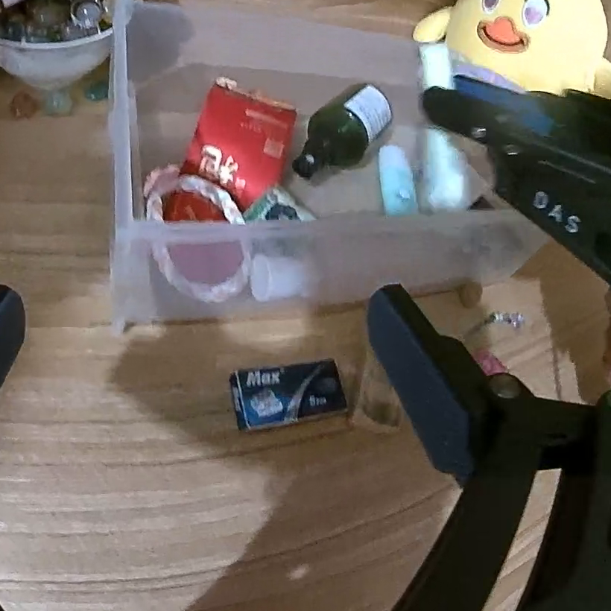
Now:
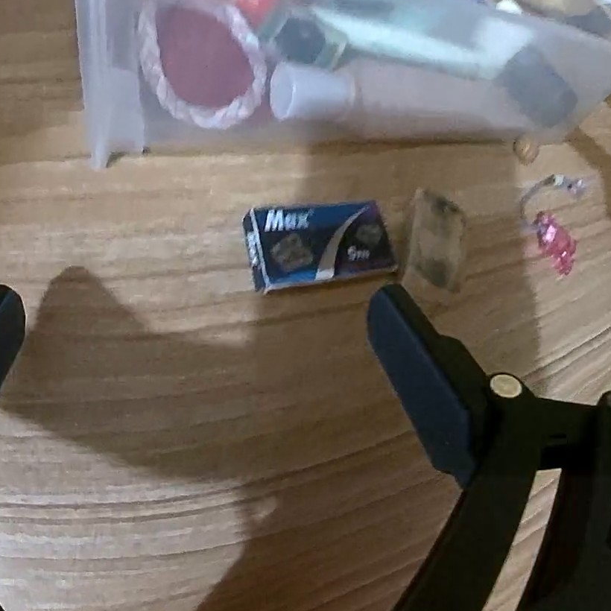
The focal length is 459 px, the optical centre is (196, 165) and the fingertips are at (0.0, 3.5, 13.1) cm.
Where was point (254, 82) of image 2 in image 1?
[243, 263]
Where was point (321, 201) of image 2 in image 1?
[290, 361]
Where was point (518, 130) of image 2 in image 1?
[462, 280]
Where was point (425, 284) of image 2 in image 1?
[369, 421]
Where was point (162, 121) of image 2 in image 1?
[169, 296]
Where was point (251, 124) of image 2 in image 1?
[239, 299]
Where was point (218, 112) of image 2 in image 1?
[214, 288]
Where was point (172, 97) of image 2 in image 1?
[177, 276]
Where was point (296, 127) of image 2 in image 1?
[274, 302]
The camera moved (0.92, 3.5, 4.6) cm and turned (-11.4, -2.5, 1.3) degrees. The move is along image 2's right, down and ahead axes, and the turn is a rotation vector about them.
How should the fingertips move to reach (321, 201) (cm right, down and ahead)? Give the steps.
Match in image 1: (290, 361)
Lens distortion: too large to triangulate
Depth ≈ 16.1 cm
Right of the camera = (x - centre x) × depth / focal length = (321 - 196) × 16.1 / 459 = 4.4 cm
Down from the camera = (y - centre y) × depth / focal length = (201 - 165) × 16.1 / 459 = 1.3 cm
From the fingertips = (right, down, depth) - fingertips = (4.4, 1.3, 16.1) - (0.0, 3.5, 13.1) = (4.4, -2.2, 3.0) cm
Is that point where the fingertips would close? no
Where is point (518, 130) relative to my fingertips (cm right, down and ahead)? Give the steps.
Match in image 1: (462, 280)
Lens distortion: too large to triangulate
Depth ≈ 18.7 cm
Right of the camera ≈ 16.0 cm
Down from the camera ≈ -1.7 cm
From the fingertips = (right, down, depth) - fingertips = (16.0, -1.7, 18.7) - (0.0, 3.5, 13.1) = (16.0, -5.2, 5.6) cm
Is that point where the fingertips would close? no
